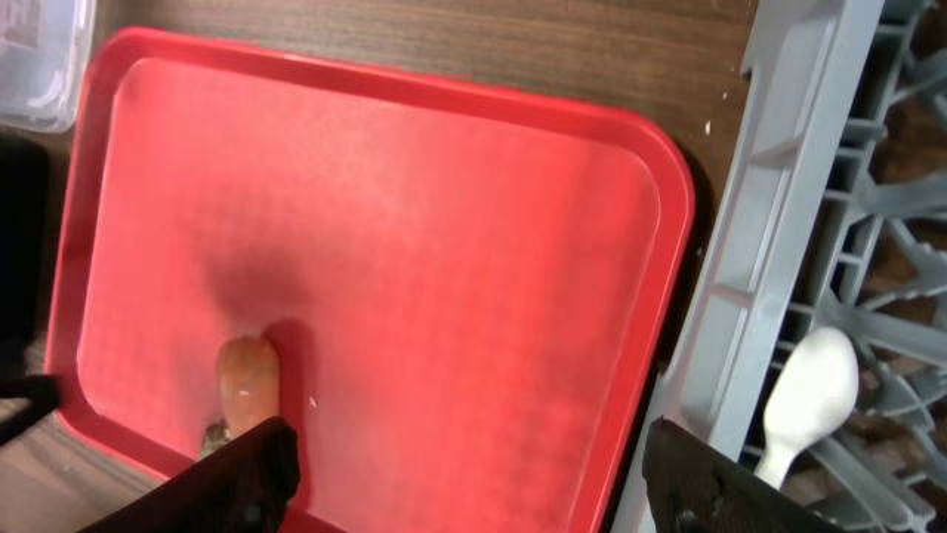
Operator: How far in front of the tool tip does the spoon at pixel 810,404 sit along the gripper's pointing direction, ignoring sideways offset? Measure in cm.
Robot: Approx. 7.4 centimetres.
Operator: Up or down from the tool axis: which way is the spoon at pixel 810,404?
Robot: Down.
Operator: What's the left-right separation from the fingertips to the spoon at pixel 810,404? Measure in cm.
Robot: Right: 13.2 centimetres.
